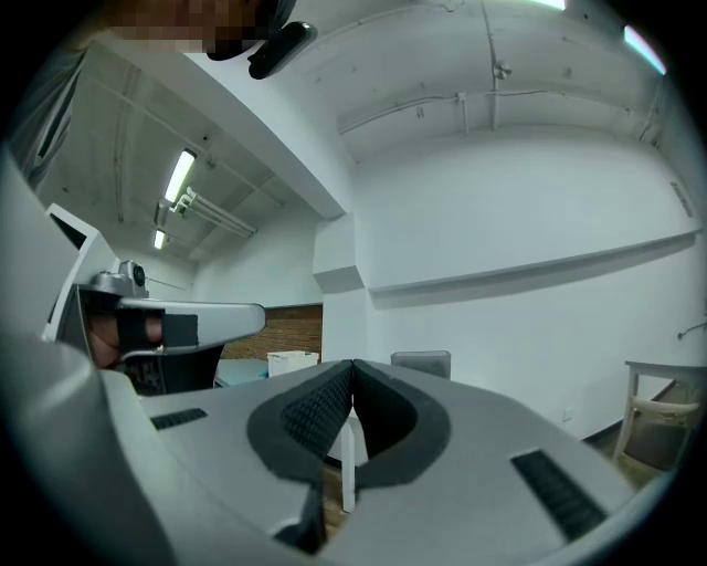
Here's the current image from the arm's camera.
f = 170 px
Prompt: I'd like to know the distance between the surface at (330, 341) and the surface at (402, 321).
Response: Roughly 0.57 m in a straight line.

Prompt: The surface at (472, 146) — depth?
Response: 1.14 m from the camera.

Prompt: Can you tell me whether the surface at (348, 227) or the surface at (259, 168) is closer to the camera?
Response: That would be the surface at (348, 227).

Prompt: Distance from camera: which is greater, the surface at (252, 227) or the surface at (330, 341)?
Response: The surface at (252, 227) is the more distant one.

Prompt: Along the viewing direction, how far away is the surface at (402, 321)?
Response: Maybe 1.21 m.

